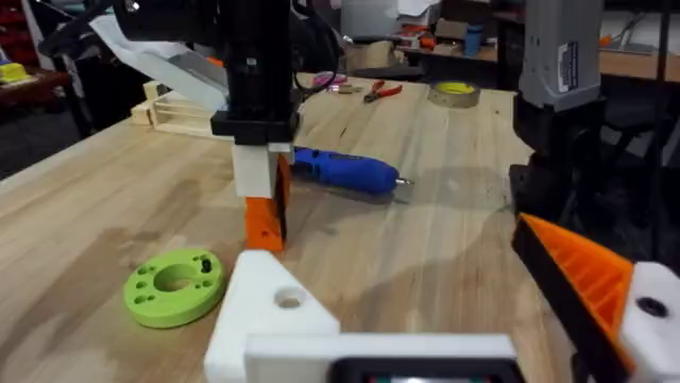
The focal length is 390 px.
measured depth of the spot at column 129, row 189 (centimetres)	53
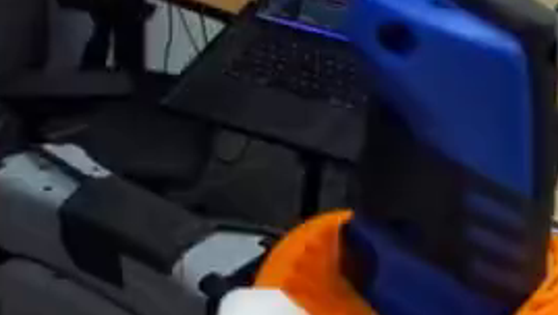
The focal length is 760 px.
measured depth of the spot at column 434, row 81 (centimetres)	16
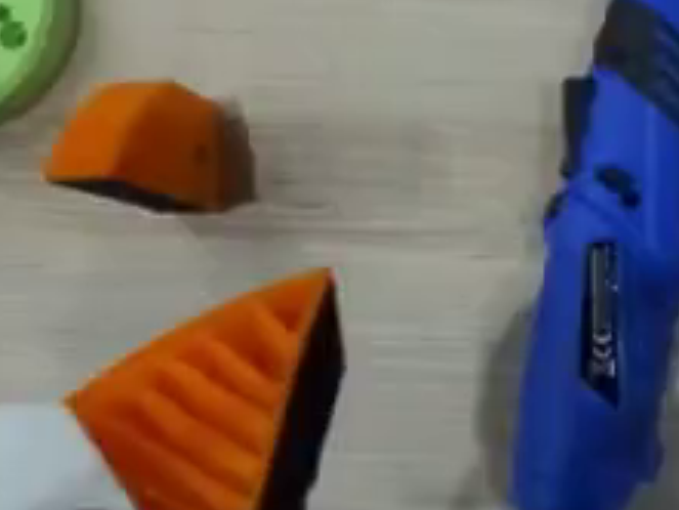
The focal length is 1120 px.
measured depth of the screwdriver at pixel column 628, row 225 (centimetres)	34
